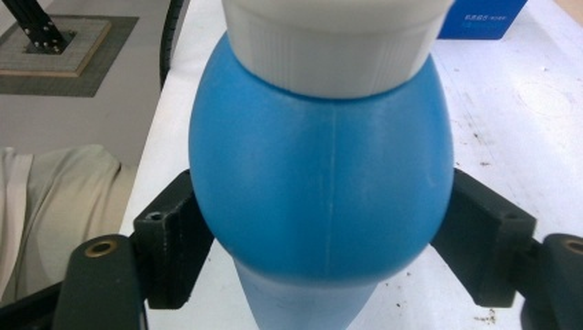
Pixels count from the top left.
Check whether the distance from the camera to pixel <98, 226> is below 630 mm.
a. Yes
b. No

a

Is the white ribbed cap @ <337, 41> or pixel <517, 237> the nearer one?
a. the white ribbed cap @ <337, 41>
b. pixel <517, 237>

a

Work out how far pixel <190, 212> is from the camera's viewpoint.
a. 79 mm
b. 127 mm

a

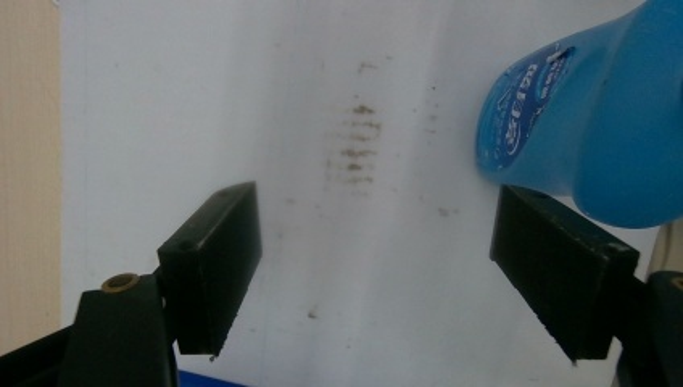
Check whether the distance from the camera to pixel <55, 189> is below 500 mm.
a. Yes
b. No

a

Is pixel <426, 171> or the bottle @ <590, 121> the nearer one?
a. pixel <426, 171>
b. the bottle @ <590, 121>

b

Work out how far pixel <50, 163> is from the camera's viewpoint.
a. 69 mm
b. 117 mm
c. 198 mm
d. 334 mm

d

